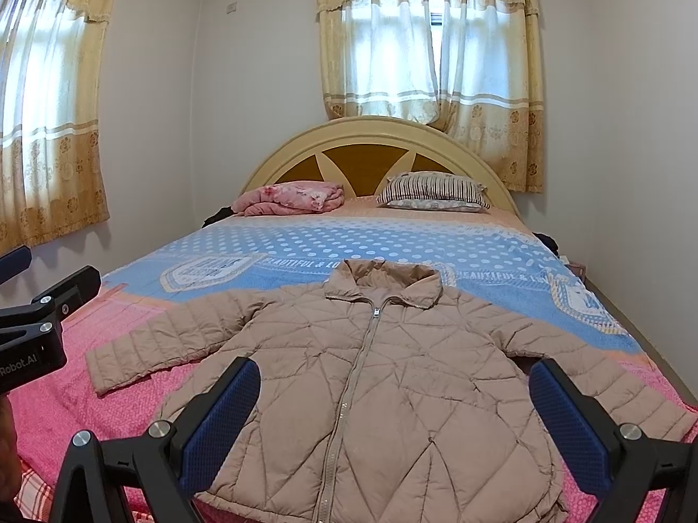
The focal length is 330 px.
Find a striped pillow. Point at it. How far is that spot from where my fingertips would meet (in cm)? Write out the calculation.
Where the fingertips would meet: pixel (396, 355), depth: about 12.9 cm
Striped pillow: pixel (435, 185), depth: about 175.4 cm
Forward = object depth - fingertip depth = 175.4 - 12.9 = 162.5 cm
Right of the fingertips: about 23.2 cm
Down from the fingertips: about -48.2 cm
Distance = sqrt(forward^2 + right^2 + down^2) = sqrt(162.5^2 + 23.2^2 + (-48.2)^2) = 171.1 cm
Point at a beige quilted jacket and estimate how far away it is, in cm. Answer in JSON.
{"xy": [394, 425], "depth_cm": 33.0}
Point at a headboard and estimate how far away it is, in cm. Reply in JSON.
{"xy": [359, 152], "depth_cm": 197.1}
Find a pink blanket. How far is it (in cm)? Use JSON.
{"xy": [298, 197], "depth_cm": 158.7}
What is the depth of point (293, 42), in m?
1.798
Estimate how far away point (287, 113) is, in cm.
198.3
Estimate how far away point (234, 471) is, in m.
0.262
